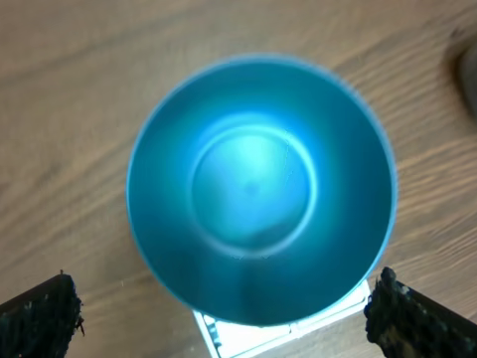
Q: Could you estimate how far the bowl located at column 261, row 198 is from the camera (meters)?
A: 0.264 m
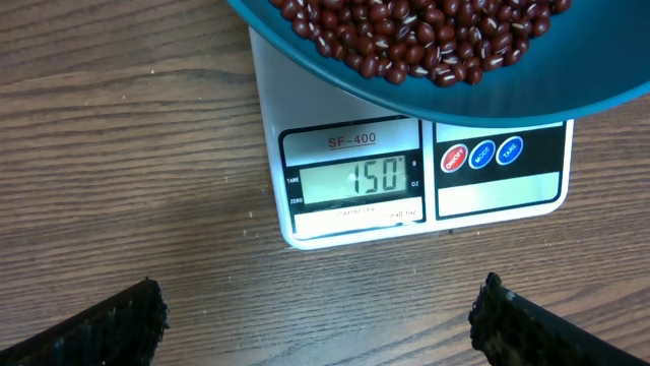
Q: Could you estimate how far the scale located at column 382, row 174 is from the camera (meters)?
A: 0.163 m
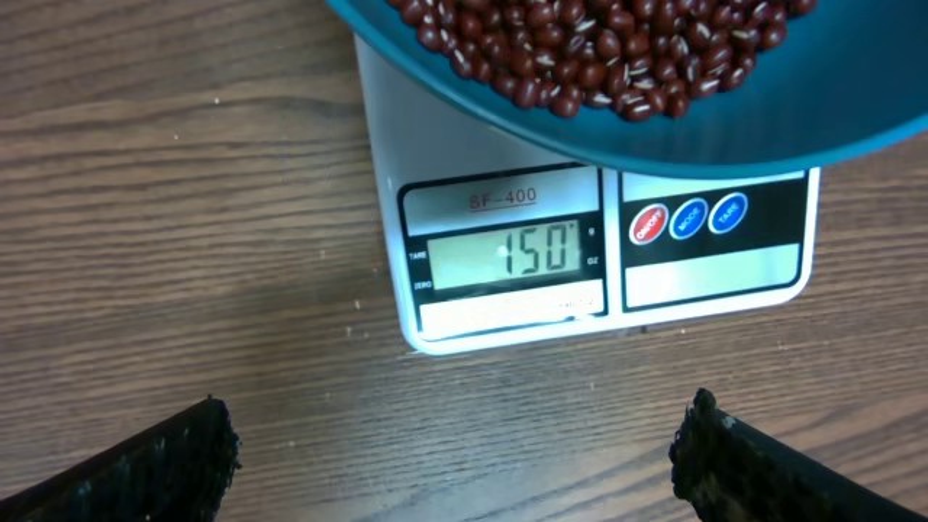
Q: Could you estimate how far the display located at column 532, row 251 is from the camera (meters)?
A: 0.162 m
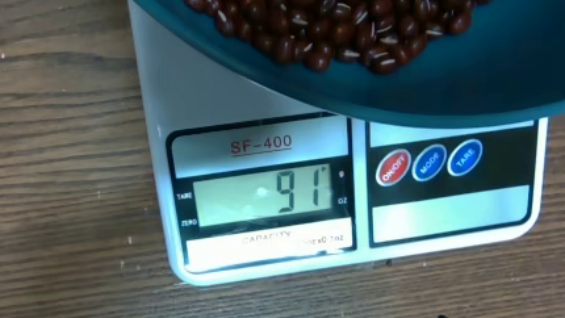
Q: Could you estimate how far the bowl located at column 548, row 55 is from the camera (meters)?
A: 0.102 m
